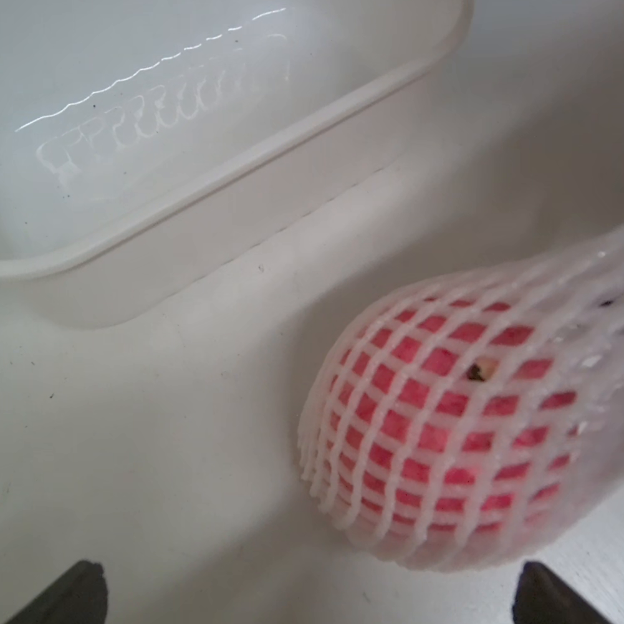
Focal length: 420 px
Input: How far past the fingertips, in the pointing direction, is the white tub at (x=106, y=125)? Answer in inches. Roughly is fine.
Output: About 8in
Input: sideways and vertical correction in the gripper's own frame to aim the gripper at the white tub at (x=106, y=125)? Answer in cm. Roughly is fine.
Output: 11cm left, 8cm up
